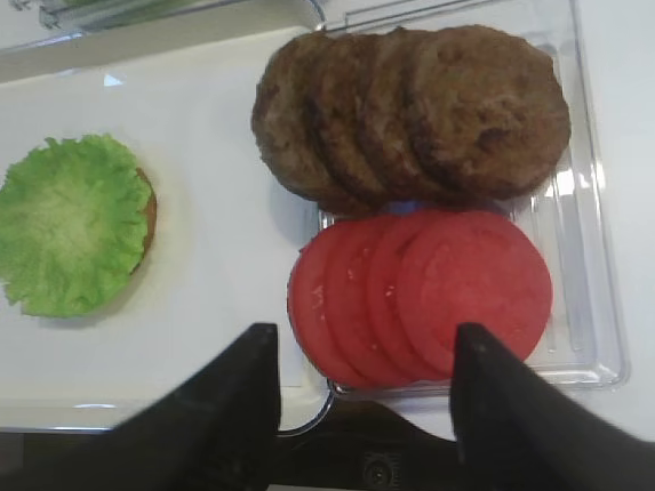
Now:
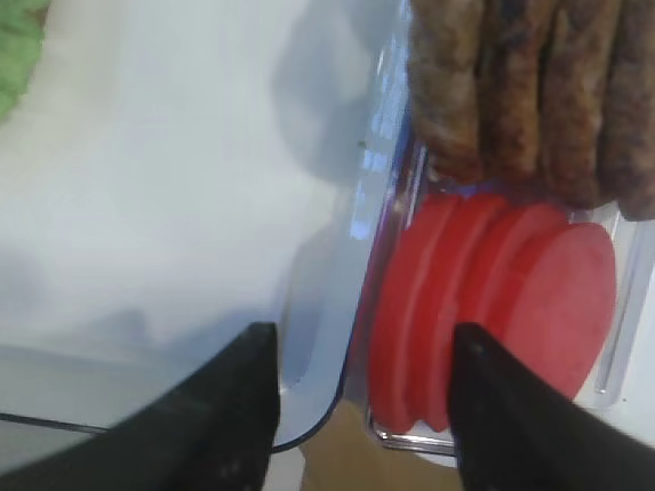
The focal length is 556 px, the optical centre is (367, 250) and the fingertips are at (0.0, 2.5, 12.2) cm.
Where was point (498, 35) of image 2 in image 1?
[311, 125]
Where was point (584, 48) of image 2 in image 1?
[367, 109]
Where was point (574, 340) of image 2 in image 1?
[505, 306]
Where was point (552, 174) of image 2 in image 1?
[393, 186]
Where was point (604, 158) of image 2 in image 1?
[421, 163]
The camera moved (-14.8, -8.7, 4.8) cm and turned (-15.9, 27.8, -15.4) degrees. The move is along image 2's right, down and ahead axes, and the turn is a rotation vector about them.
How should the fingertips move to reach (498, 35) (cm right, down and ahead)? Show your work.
Match in image 1: (311, 125)
Lens distortion: small
Without the rotation = (311, 125) rotated by (15.9, -27.8, 15.4) degrees = (48, -155)
Shift in x = 48 - 498 = -450 px
Pixels from centre = 48 - 367 = -319 px
Depth = (focal length * move right - pixels from centre * move ahead) / shift = (556 * (-14.8) - (-319) * 4.8) / (-450) = (-8228.8 - (-1531.2)) / (-450) = -6697.6 / (-450) = 14.9 cm
Right of the camera = (x - centre x) * depth / focal length = (498 - 367) * 14.9 / 556 = 3.5 cm
Down from the camera = (y - centre y) * depth / focal length = (35 - 250) * 14.9 / 556 = -5.8 cm
Offset = (right, down, depth) - fingertips = (3.5, -5.8, 14.9) - (0.0, 2.5, 12.2) = (3.5, -8.3, 2.7) cm
If I closed now, would that point be between the fingertips? no
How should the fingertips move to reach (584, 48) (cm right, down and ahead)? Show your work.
Match in image 1: (367, 109)
Lens distortion: small
Without the rotation = (367, 109) rotated by (15.9, -27.8, 15.4) degrees = (132, -139)
Shift in x = 132 - 584 = -452 px
Pixels from centre = 132 - 367 = -235 px
Depth = (focal length * move right - pixels from centre * move ahead) / shift = (556 * (-14.8) - (-235) * 4.8) / (-452) = (-8228.8 - (-1128)) / (-452) = -7100.8 / (-452) = 15.7 cm
Right of the camera = (x - centre x) * depth / focal length = (584 - 367) * 15.7 / 556 = 6.1 cm
Down from the camera = (y - centre y) * depth / focal length = (48 - 250) * 15.7 / 556 = -5.7 cm
Offset = (right, down, depth) - fingertips = (6.1, -5.7, 15.7) - (0.0, 2.5, 12.2) = (6.1, -8.2, 3.5) cm
If I closed now, would that point be between the fingertips? no
